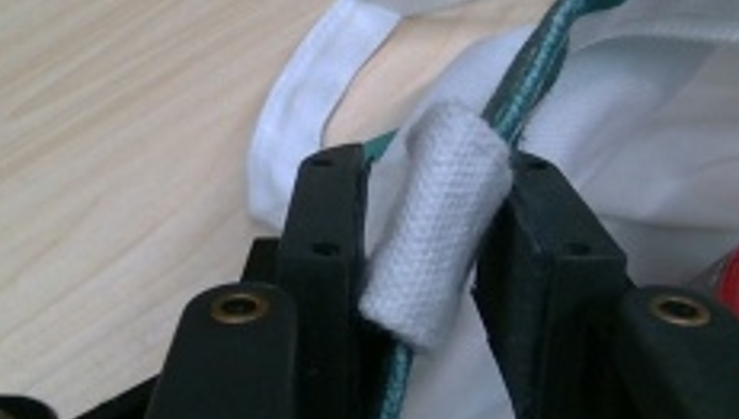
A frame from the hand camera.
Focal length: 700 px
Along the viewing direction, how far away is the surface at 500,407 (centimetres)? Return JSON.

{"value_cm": 20.3}

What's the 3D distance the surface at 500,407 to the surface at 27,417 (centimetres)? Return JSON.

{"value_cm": 16.1}

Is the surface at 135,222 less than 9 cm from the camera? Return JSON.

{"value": false}

